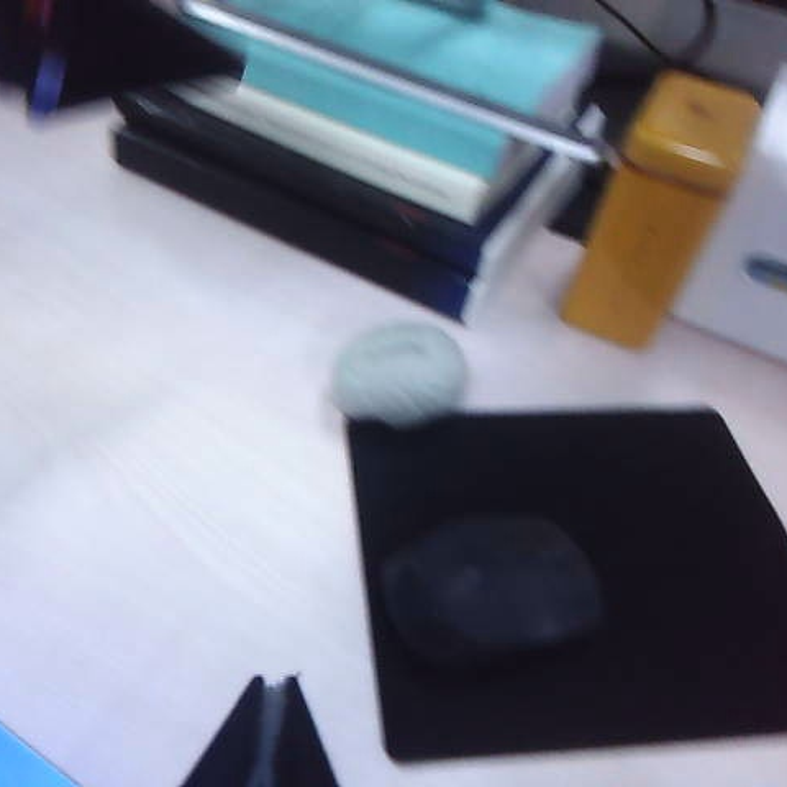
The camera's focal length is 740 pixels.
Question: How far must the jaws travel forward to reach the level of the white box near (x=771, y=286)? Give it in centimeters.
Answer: 35.6 cm.

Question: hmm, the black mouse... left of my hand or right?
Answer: Right.

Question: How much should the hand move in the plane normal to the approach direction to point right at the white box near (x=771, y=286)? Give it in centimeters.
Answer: 25.7 cm to the right; 9.8 cm down.

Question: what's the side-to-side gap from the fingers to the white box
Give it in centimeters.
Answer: 25.7 cm to the right.

